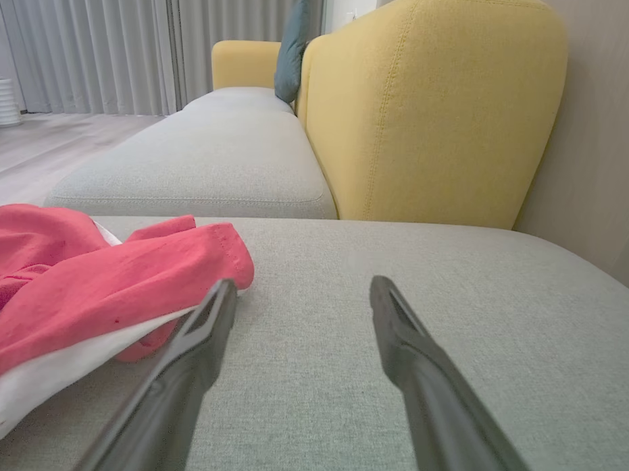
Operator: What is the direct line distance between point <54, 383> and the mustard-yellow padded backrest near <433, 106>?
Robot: approx. 53.8 cm
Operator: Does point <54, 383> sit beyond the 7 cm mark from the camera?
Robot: yes
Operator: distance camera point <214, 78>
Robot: approx. 267.2 cm
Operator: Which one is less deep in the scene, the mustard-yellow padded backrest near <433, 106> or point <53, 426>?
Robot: point <53, 426>
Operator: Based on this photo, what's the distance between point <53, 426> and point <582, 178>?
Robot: approx. 68.4 cm
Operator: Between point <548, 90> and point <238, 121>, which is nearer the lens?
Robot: point <548, 90>
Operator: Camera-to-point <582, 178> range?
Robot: approx. 52.3 cm
